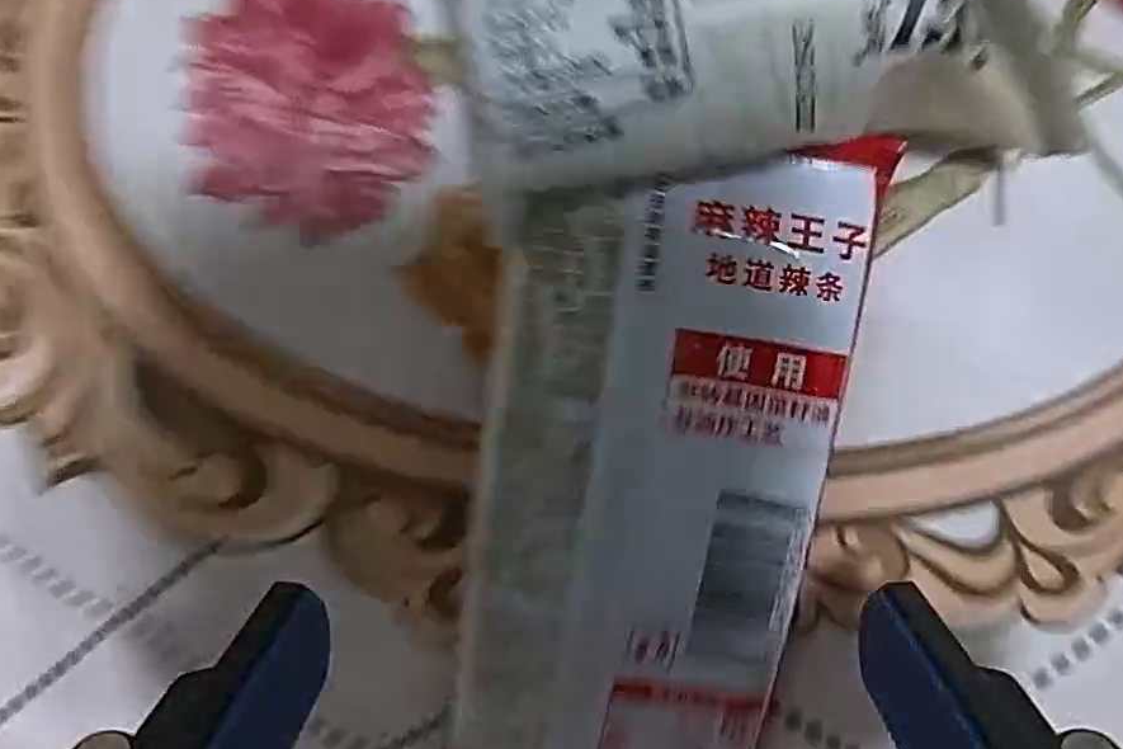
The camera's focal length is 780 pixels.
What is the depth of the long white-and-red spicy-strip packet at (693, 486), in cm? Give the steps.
Physical size ≈ 5.3 cm
Opposite edges: (489, 453), (817, 507)
Apparent size = √((817 − 489)² + (507 − 453)²) = 332 px
Distance = focal length × physical size ÷ apparent size = 780 × 5.3 ÷ 332 = 12.5 cm
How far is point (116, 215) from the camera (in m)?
0.122
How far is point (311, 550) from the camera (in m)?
0.135
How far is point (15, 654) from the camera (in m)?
0.138
